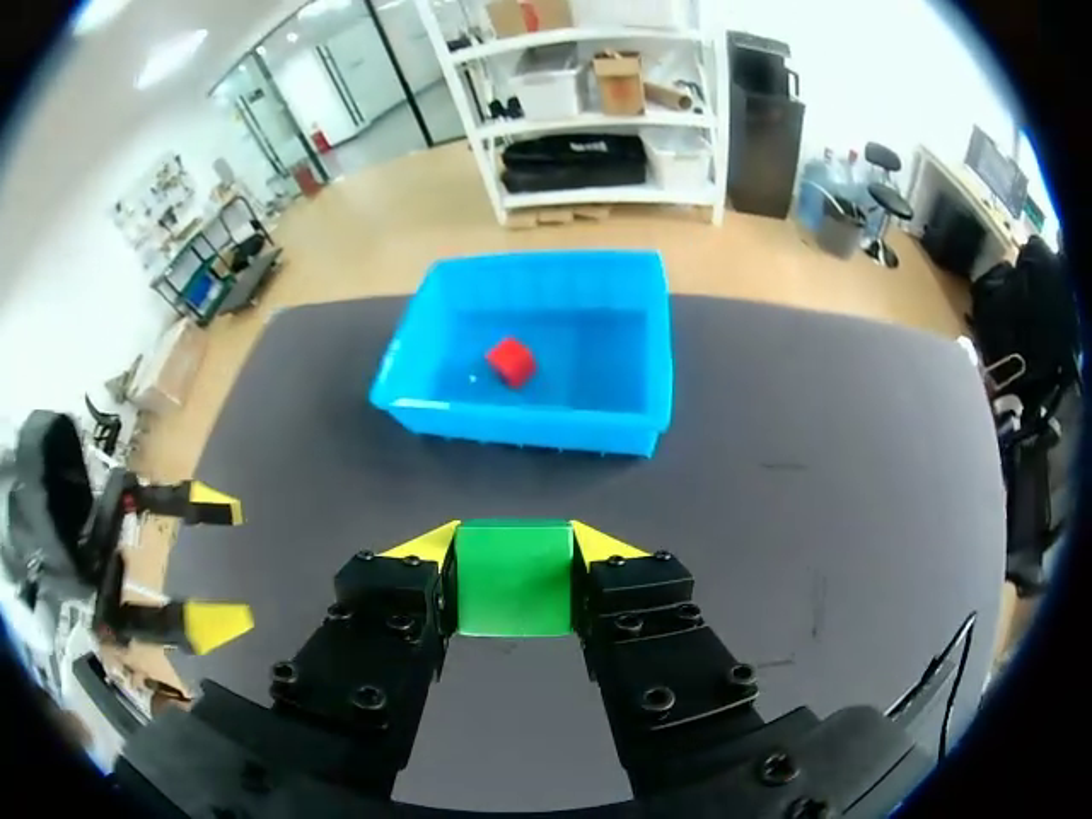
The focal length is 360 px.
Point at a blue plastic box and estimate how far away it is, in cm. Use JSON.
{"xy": [512, 424], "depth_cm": 25.4}
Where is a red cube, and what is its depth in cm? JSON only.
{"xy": [509, 362], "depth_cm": 30.9}
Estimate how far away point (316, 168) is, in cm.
283.8
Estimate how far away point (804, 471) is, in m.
0.23
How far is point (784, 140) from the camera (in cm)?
100.7
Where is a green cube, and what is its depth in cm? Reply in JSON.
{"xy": [512, 579], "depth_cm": 9.4}
